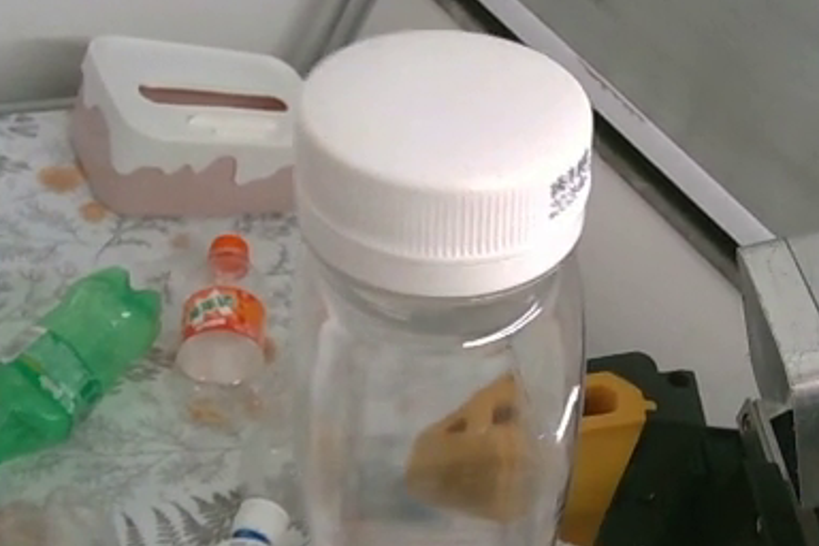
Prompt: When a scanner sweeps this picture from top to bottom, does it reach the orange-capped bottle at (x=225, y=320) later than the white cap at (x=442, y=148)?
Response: yes

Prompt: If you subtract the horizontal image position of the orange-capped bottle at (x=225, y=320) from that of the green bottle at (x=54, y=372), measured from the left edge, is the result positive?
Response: no

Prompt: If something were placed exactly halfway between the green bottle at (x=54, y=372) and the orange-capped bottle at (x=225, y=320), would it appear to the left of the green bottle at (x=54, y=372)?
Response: no

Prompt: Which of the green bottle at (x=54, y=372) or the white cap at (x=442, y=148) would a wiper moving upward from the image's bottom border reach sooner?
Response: the green bottle

